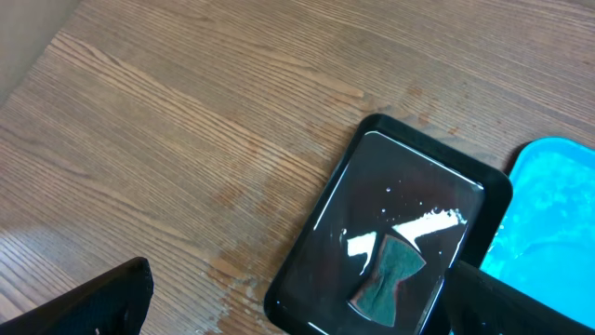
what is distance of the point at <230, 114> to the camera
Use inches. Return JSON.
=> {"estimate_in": 16.5}
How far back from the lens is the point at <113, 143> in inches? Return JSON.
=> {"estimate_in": 16.7}
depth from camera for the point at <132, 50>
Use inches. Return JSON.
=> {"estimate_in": 17.8}
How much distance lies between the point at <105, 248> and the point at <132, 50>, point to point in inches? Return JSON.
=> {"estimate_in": 11.4}
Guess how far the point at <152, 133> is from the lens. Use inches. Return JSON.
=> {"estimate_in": 16.6}
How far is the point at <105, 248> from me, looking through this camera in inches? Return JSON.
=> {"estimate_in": 15.5}
